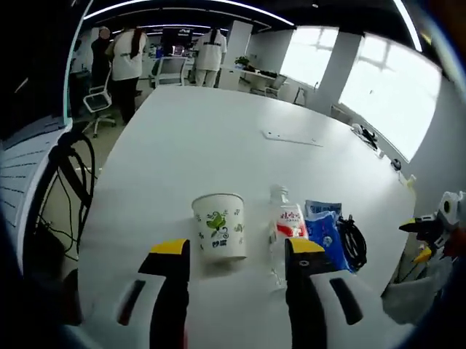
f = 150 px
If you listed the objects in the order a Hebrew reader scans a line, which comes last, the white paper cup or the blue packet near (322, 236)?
the white paper cup
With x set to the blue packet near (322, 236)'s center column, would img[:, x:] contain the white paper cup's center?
no
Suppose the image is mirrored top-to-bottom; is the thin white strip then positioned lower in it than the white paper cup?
yes
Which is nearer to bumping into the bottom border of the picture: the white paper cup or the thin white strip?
the white paper cup
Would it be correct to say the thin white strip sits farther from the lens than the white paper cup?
yes
